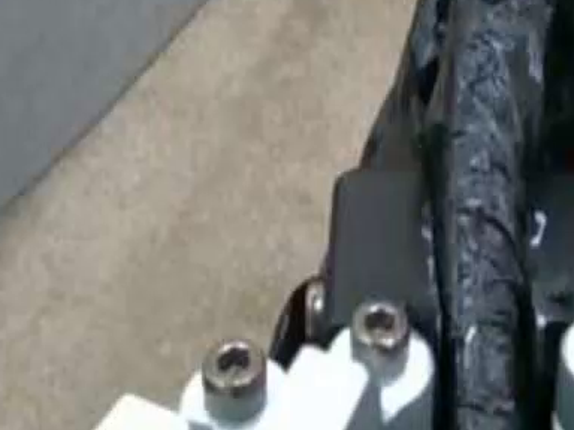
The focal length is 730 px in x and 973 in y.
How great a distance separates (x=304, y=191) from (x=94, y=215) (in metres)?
0.173

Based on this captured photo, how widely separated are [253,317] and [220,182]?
0.381 feet

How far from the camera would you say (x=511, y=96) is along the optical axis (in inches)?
4.00

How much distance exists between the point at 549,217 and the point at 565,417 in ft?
0.090

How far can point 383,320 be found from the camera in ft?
0.293

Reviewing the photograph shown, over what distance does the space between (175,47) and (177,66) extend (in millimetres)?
22

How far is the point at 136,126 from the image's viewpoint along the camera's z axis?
681 mm

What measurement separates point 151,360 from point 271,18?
345 mm

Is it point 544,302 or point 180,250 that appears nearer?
point 544,302

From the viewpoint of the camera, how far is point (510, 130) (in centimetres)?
10.0

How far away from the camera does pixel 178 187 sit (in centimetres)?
64.1

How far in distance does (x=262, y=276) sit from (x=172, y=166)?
0.123 m

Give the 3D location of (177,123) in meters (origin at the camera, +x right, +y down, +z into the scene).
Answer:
(-0.097, -0.064, 0.687)

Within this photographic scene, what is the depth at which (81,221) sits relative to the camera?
2.016 feet

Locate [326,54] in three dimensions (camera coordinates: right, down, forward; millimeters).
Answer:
(44, -126, 759)

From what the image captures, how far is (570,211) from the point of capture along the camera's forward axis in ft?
0.338

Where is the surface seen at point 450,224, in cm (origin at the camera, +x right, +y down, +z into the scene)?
(2.2, 0.1, 9.7)

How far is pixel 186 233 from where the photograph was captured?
0.614 metres

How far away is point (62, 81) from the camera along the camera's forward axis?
0.623 meters
